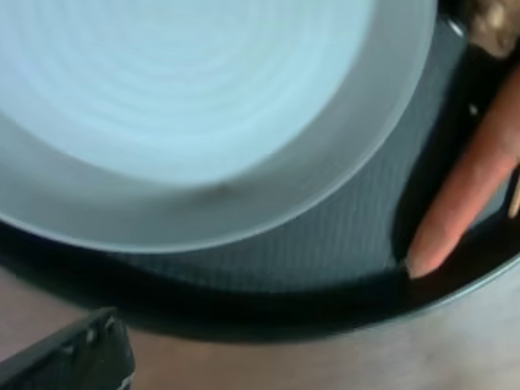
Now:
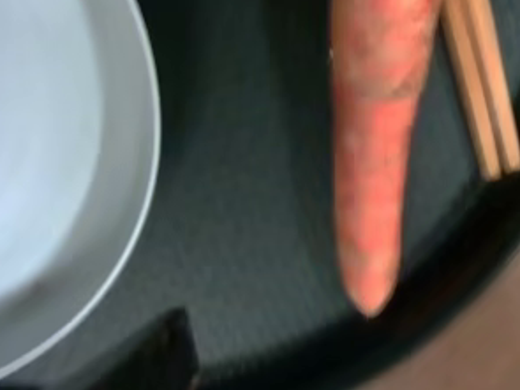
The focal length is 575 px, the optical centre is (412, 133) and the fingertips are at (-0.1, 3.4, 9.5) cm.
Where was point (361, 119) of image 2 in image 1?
[494, 163]
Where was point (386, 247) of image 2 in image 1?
[456, 239]
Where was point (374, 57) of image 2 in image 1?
out of view
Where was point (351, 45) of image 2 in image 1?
[514, 121]
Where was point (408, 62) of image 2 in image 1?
out of view
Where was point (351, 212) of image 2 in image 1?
[452, 212]
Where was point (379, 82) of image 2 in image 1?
[518, 148]
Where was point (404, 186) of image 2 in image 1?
[482, 206]
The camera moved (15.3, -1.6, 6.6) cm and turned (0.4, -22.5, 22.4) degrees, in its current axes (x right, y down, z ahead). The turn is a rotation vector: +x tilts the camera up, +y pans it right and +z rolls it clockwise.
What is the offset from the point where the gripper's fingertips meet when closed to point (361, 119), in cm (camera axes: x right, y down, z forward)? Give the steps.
In image 1: (494, 163)
Lens distortion: small
Corrected for the turn = (494, 163) rotated by (-0.4, 22.5, -22.4) degrees = (753, 85)
Shift in x = 753 - 361 = 392 px
Pixels from centre = 753 - 412 = 341 px
Depth = (focal length * move right - pixels from centre * move ahead) / shift = (575 * 15.3 - 341 * 6.6) / 392 = (8797.5 - 2250.6) / 392 = 6546.9 / 392 = 16.7 cm
Right of the camera = (x - centre x) * depth / focal length = (361 - 412) * 16.7 / 575 = -1.5 cm
Down from the camera = (y - centre y) * depth / focal length = (119 - 133) * 16.7 / 575 = -0.4 cm
From the fingertips = (right, down, depth) - fingertips = (-1.5, -0.4, 16.7) - (-0.1, 3.4, 9.5) = (-1.4, -3.8, 7.2) cm
Is that point where the fingertips would close? no
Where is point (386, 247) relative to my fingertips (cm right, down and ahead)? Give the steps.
In image 1: (456, 239)
Lens distortion: small
Corrected for the turn = (456, 239) rotated by (-0.4, 22.5, -22.4) degrees = (743, 181)
Shift in x = 743 - 386 = 357 px
Pixels from centre = 743 - 412 = 331 px
Depth = (focal length * move right - pixels from centre * move ahead) / shift = (575 * 15.3 - 331 * 6.6) / 357 = (8797.5 - 2184.6) / 357 = 6612.9 / 357 = 18.5 cm
Right of the camera = (x - centre x) * depth / focal length = (386 - 412) * 18.5 / 575 = -0.8 cm
Down from the camera = (y - centre y) * depth / focal length = (247 - 133) * 18.5 / 575 = 3.7 cm
From the fingertips = (right, down, depth) - fingertips = (-0.8, 3.7, 18.5) - (-0.1, 3.4, 9.5) = (-0.7, 0.3, 9.0) cm
Is that point where the fingertips would close? no
